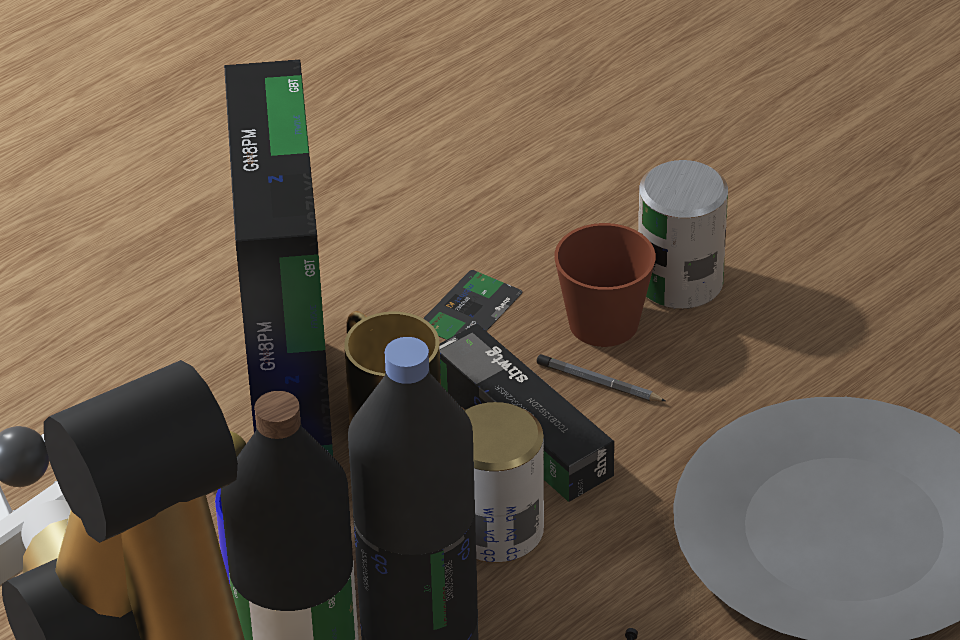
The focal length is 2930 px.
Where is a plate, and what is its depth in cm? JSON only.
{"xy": [828, 519], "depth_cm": 230.7}
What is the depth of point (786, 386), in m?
2.425
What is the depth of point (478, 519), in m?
2.250
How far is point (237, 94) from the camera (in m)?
2.243
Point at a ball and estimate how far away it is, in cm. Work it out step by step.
Position in the image: (22, 456)
Opposite edges: (24, 427), (24, 486)
Apparent size = 486 − 427 = 59 px
Actual size ≈ 4.1 cm
Distance = focal length × actual size / apparent size = 2930 × 4.1 / 59 = 203.6 cm
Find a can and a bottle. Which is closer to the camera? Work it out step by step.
Can: at (507, 481), depth ≈ 222.0 cm
Bottle: at (289, 532), depth ≈ 199.1 cm
Comparison: 199.1 < 222.0
Closer to the camera: bottle
